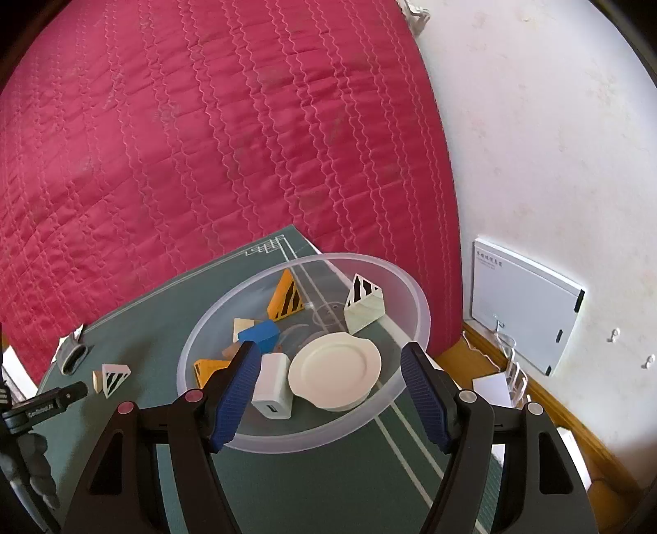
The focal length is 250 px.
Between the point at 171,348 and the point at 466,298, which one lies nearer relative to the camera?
the point at 171,348

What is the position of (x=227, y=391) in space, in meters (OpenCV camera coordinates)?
(-0.035, 0.039, 0.076)

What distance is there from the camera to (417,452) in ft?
0.391

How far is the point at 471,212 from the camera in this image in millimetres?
679

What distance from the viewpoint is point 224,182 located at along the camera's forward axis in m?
0.477

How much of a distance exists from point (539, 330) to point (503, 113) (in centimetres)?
59.0

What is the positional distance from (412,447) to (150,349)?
0.347 metres

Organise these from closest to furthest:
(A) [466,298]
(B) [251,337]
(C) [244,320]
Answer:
(B) [251,337], (C) [244,320], (A) [466,298]

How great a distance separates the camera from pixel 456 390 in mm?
75

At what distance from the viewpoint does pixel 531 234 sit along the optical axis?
49.2cm

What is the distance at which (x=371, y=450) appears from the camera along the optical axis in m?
0.129

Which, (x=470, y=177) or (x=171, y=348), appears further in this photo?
(x=470, y=177)

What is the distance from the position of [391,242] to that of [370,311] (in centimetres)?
46.6

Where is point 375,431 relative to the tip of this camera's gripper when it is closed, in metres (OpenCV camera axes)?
(0.028, 0.063, 0.011)

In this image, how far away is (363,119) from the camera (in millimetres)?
512

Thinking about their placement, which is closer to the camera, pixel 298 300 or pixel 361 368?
pixel 361 368

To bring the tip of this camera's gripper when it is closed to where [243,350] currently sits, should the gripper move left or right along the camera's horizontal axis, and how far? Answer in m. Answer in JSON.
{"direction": "left", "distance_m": 0.038}

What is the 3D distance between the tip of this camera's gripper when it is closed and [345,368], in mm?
49

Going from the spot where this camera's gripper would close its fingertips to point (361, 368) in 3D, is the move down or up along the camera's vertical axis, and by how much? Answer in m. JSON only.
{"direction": "down", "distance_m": 0.025}

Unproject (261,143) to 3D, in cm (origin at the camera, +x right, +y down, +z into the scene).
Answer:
(-14.4, -28.4, 46.9)

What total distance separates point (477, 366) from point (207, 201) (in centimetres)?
104.8

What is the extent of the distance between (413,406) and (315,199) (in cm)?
49.3

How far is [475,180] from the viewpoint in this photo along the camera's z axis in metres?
0.602

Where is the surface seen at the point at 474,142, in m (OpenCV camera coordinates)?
(0.397, -0.371, 0.535)

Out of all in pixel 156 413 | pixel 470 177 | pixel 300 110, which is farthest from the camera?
pixel 470 177

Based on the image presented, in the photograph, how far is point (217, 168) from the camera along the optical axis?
0.459 meters

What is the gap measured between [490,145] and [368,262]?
553mm
